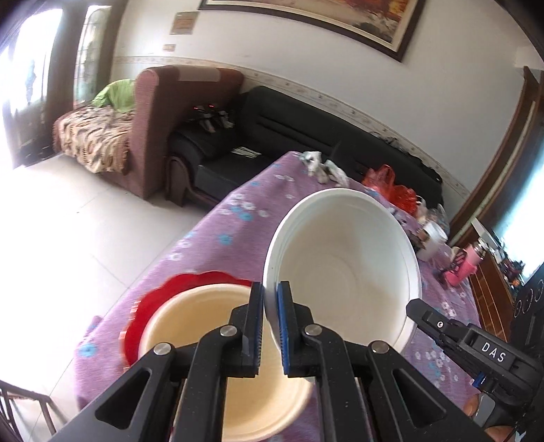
Of point (296, 209) and point (243, 155), which lies nearer to the camera? Answer in JSON.

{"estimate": "point (296, 209)"}

Between point (126, 205) and point (250, 146), which is nearer the lens? Answer in JSON.

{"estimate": "point (126, 205)"}

How far away does point (313, 71) sit from the point where this was shot, in metres? Answer in JSON.

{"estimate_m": 1.44}

What's the distance from my viewpoint to point (304, 146), in metres? Answer in JSON.

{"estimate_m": 1.51}

How much distance separates the camera from point (226, 161), in metres? Answer in JSON.

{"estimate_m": 1.32}

